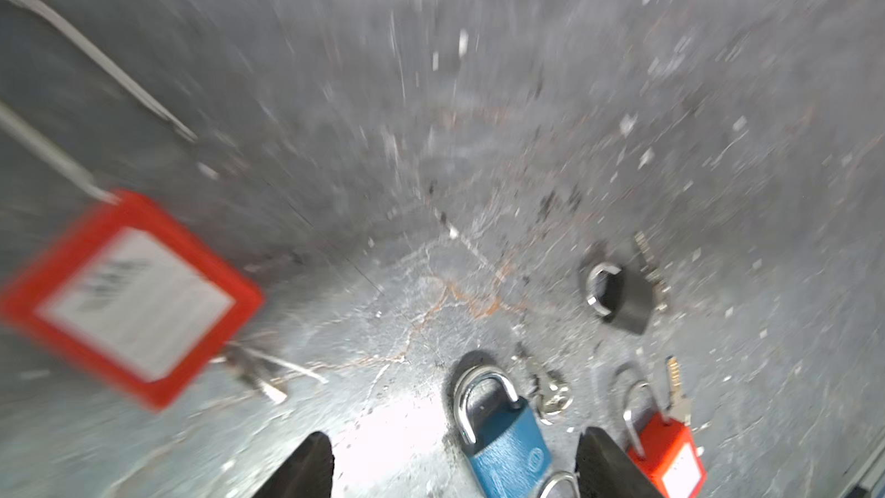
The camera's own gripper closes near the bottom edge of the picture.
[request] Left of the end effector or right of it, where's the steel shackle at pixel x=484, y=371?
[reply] Right
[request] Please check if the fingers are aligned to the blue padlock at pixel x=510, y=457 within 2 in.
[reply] No
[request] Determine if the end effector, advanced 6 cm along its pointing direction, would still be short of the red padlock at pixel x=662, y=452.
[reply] Yes
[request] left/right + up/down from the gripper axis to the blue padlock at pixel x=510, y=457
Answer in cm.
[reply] 2.6 cm right and 7.0 cm down
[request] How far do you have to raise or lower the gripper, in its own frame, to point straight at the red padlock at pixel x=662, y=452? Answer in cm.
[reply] 11.3 cm down
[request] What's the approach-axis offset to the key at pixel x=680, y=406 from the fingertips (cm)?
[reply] 11.7 cm
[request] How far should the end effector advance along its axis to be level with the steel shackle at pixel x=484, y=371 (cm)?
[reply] 7.0 cm
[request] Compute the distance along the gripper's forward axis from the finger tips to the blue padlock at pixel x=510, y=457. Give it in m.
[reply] 0.050 m
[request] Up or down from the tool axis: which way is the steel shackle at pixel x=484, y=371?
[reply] Down
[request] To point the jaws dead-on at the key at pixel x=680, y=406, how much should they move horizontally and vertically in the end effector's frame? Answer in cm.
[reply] 15.5 cm right and 11.8 cm down
